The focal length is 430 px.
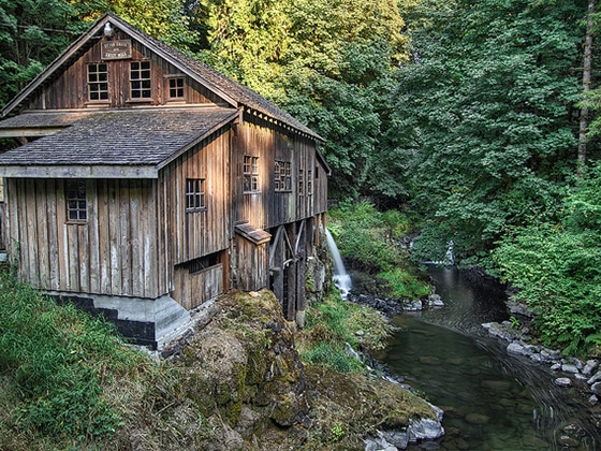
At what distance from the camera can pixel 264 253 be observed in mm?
11667

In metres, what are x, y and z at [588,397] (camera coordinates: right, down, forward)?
(7.83, 4.68, 11.51)

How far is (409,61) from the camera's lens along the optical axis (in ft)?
101

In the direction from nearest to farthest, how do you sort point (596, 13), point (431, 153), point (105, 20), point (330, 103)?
point (105, 20) < point (596, 13) < point (431, 153) < point (330, 103)

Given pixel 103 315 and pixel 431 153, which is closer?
pixel 103 315

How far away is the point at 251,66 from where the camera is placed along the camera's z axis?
24217mm

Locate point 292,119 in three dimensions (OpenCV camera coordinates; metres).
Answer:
(-0.31, -4.11, 16.58)

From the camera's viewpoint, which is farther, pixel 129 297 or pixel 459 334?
pixel 459 334

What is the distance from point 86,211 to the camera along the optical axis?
8.38 metres

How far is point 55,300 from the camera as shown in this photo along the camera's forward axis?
28.1 ft

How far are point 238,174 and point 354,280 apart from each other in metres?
12.6

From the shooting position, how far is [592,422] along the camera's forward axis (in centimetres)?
1044

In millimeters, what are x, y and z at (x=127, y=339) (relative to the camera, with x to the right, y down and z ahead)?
(-3286, 2167, 8120)

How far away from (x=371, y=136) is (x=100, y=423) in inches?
1044

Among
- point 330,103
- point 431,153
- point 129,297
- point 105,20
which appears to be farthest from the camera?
point 330,103

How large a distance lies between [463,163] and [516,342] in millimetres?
7266

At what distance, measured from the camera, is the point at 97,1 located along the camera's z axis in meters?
18.9

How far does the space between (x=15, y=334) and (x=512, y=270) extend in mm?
14486

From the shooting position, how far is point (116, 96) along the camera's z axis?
10.6 metres

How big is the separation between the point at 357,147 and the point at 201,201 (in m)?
18.3

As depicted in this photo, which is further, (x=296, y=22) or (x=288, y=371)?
(x=296, y=22)

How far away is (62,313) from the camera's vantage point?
7.88m

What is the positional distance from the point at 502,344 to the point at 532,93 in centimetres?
910
